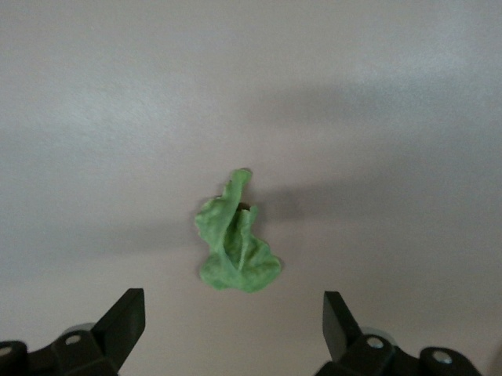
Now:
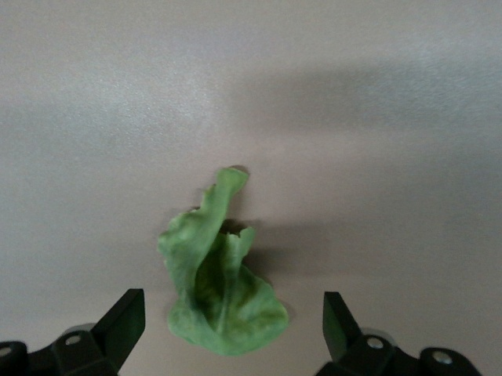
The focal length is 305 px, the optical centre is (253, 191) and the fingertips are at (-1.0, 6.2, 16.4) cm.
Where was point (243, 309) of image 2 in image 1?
[251, 260]
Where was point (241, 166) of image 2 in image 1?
[248, 167]
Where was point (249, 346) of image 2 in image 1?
[257, 282]
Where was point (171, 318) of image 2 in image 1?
[204, 270]
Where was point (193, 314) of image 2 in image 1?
[223, 259]
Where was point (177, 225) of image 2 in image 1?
[209, 207]
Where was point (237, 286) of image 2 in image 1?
[248, 244]
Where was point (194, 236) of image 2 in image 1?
[221, 211]
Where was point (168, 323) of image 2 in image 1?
[201, 274]
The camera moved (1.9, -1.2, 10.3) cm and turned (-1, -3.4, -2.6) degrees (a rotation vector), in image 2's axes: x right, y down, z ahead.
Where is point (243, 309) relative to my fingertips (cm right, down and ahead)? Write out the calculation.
Match in image 1: (251, 260)
Lens distortion: small
With the camera's turn undone = (251, 260) rotated by (1, 3.4, 2.6) degrees = (266, 255)
Shift in y = 255 − 309 = -54 px
Pixels from centre = 255 − 191 = 64 px
Depth = (focal length × move down − pixels from centre × move ahead) / shift = (305 × (-1.2) − 64 × 10.3) / (-54) = (-366 − 659.2) / (-54) = -1025.2 / (-54) = 19.0 cm
Right of the camera = (x − centre x) × depth / focal length = (243 − 253) × 19.0 / 305 = -0.6 cm
Down from the camera = (y − centre y) × depth / focal length = (309 − 191) × 19.0 / 305 = 7.4 cm
From the fingertips = (right, down, depth) − fingertips = (-0.6, 7.4, 19.0) − (-1.0, 6.2, 16.4) = (0.4, 1.2, 2.6) cm
Between the fingers? no
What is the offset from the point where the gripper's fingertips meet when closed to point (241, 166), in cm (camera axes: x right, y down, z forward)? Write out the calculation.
Match in image 1: (248, 167)
Lens distortion: small
With the camera's turn undone = (248, 167) rotated by (1, 3.4, 2.6) degrees = (267, 162)
Shift in x = 267 − 241 = 26 px
Pixels from centre = 267 − 253 = 14 px
Depth = (focal length × move right − pixels from centre × move ahead) / shift = (305 × 1.9 − 14 × 10.3) / 26 = (579.5 − 144.2) / 26 = 435.3 / 26 = 16.7 cm
Right of the camera = (x − centre x) × depth / focal length = (241 − 253) × 16.7 / 305 = -0.7 cm
Down from the camera = (y − centre y) × depth / focal length = (166 − 191) × 16.7 / 305 = -1.4 cm
From the fingertips = (right, down, depth) − fingertips = (-0.7, -1.4, 16.7) − (-1.0, 6.2, 16.4) = (0.3, -7.6, 0.3) cm
Between the fingers? no
